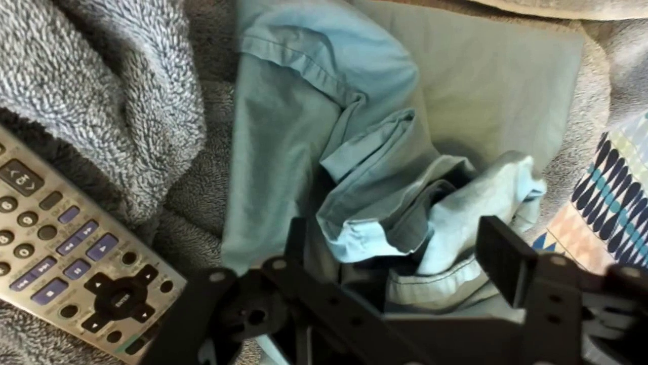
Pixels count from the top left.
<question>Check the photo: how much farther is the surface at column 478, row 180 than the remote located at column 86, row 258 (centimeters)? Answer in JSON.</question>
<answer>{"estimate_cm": 4.3}</answer>
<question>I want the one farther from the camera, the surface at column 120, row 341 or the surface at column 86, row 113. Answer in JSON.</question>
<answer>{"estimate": "surface at column 120, row 341"}</answer>
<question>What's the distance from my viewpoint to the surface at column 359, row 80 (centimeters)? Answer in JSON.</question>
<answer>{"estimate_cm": 25.8}</answer>
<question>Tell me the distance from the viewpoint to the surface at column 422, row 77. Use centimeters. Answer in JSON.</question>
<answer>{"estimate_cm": 27.5}</answer>
